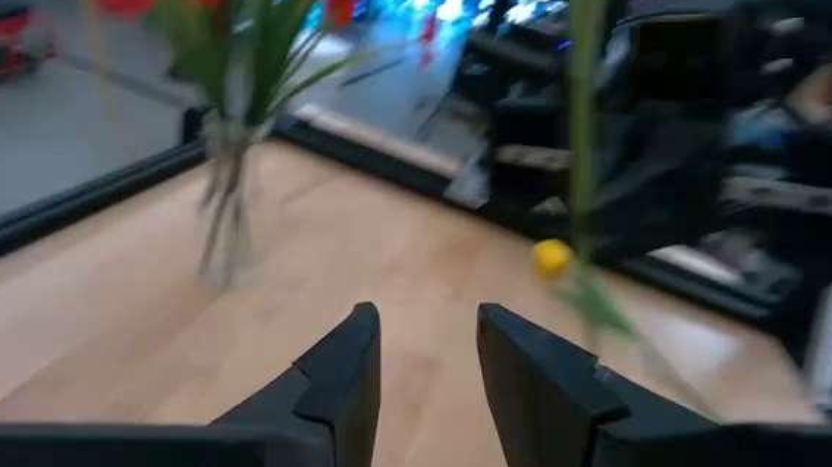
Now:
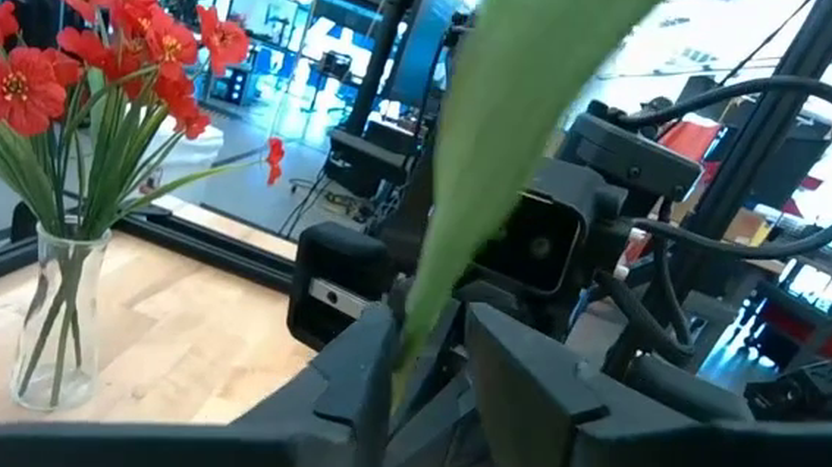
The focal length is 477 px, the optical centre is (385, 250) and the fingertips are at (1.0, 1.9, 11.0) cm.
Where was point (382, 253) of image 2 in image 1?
[560, 108]
